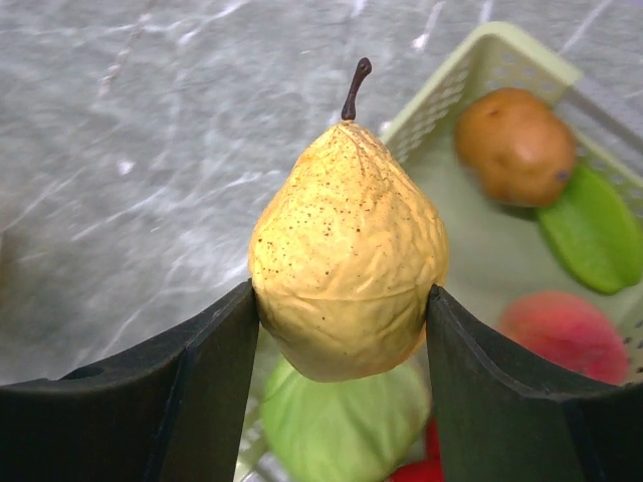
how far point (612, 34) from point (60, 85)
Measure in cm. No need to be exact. About 44 cm apart.
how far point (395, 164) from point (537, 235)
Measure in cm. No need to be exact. About 21 cm apart.
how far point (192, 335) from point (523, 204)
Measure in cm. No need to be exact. About 22 cm apart.
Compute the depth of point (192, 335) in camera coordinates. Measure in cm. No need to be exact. 10 cm or so.
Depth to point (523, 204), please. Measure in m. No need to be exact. I'd estimate 0.26 m.
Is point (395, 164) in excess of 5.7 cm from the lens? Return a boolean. True
